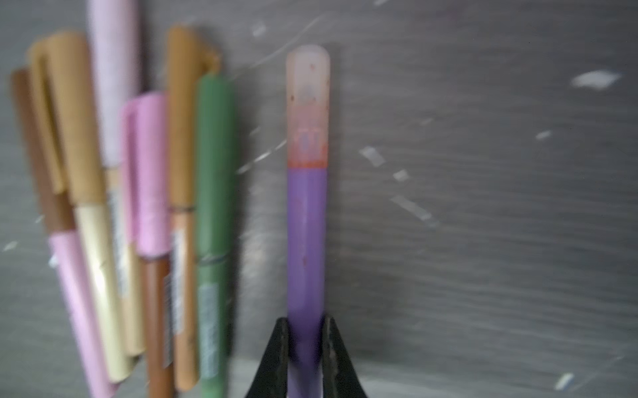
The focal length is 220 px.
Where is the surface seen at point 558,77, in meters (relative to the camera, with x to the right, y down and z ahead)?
(0.089, -0.041, 0.078)

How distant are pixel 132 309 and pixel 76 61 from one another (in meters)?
0.093

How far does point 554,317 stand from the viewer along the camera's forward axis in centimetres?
9.2

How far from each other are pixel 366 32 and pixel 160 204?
98 mm

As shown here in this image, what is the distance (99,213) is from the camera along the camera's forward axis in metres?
0.090

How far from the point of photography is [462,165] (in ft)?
0.281

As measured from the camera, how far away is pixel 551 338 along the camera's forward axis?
9.4 centimetres

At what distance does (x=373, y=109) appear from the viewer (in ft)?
0.278

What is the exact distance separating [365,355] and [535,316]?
72 mm

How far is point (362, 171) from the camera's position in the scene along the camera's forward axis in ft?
0.292

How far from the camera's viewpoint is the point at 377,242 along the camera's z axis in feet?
0.305

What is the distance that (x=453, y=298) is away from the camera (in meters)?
0.094

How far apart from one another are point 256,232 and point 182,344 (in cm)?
5.6

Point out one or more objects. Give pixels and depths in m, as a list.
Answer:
- purple pen [306,241]: 0.082 m

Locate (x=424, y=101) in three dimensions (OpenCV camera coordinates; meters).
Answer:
(0.044, -0.035, 0.083)

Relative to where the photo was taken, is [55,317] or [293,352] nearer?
[293,352]

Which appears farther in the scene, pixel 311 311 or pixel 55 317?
pixel 55 317
